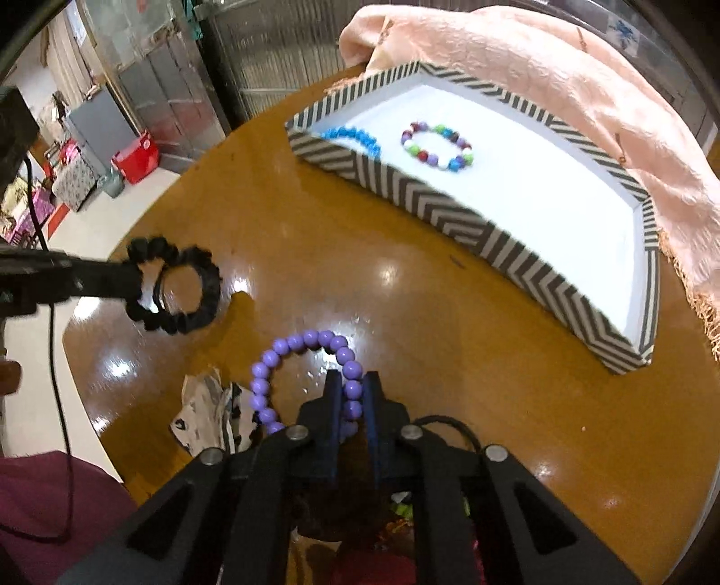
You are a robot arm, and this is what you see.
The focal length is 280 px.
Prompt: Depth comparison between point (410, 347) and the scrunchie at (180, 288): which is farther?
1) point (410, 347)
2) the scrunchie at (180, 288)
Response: 2) the scrunchie at (180, 288)

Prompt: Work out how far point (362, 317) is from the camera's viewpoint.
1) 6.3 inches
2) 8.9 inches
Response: 1) 6.3 inches

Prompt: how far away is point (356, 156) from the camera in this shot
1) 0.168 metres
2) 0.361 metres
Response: 1) 0.168 metres

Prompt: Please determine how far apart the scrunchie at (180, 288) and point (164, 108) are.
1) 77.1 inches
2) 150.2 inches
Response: 1) 77.1 inches

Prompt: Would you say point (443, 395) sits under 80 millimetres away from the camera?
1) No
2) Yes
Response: 1) No

